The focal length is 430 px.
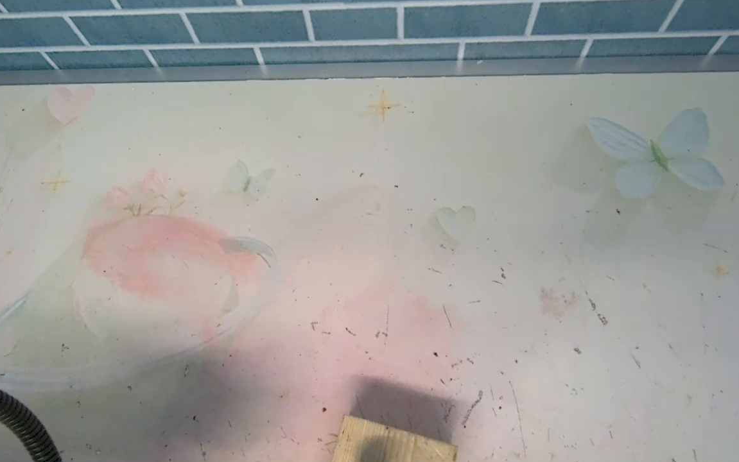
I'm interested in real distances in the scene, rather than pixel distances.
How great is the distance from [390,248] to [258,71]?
0.247 meters

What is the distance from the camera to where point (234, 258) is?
0.385m

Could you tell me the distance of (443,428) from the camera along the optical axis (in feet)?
1.043

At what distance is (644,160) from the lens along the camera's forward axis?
40.3 centimetres

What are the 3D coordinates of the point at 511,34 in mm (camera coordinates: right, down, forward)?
(144, -184, 459)

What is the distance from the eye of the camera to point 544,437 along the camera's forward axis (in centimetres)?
31.2

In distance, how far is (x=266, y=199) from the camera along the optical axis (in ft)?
1.342

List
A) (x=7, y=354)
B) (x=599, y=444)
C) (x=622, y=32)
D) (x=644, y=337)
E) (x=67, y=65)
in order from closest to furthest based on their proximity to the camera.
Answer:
1. (x=599, y=444)
2. (x=644, y=337)
3. (x=7, y=354)
4. (x=622, y=32)
5. (x=67, y=65)

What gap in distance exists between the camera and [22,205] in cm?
42.3

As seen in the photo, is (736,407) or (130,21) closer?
(736,407)

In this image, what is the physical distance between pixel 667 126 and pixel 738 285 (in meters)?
0.147

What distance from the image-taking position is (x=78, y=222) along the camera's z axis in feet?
1.350

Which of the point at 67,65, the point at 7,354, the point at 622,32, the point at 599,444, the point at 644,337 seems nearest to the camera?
the point at 599,444

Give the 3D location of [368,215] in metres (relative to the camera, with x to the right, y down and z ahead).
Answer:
(-0.001, -0.012, 0.396)

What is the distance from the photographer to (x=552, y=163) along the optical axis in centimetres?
40.7

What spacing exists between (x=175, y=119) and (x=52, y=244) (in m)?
0.163

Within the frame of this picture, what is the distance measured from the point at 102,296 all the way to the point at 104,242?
5.1cm

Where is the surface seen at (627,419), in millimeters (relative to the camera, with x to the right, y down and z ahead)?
(190, 130, 315)

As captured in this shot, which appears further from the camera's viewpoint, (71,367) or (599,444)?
(71,367)

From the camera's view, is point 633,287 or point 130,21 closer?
point 633,287

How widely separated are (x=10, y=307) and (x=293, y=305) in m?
0.260

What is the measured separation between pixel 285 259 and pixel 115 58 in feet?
1.057

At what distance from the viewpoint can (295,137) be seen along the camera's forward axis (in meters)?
0.436
